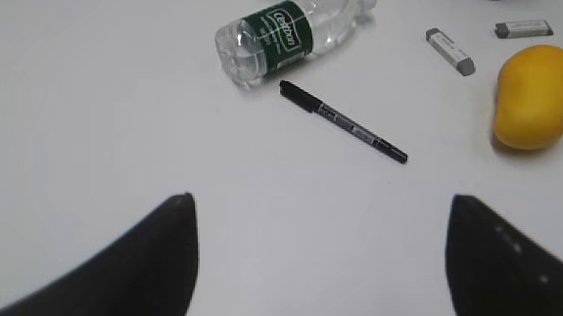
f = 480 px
the mango sideways correction: right: 186 millimetres
end effector to the mango axial: 283 millimetres
Euclidean distance to the bottle from fingertips: 337 millimetres
